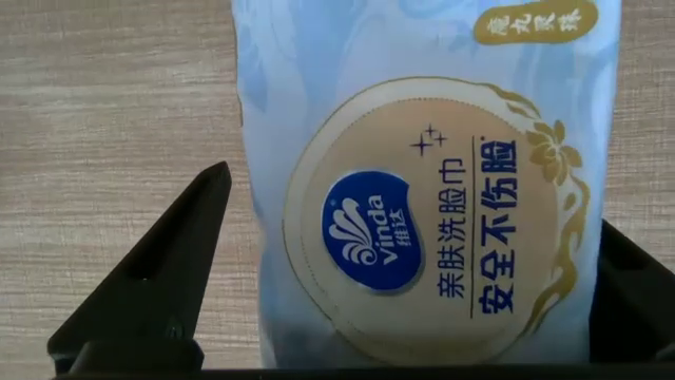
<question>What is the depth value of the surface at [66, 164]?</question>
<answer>19.6 cm</answer>
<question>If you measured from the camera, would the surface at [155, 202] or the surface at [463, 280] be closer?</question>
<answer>The surface at [463, 280]</answer>
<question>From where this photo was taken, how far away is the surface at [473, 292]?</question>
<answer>7.2 cm</answer>
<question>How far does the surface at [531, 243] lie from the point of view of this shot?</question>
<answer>6.9 cm</answer>
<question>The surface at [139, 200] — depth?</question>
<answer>19.2 cm</answer>
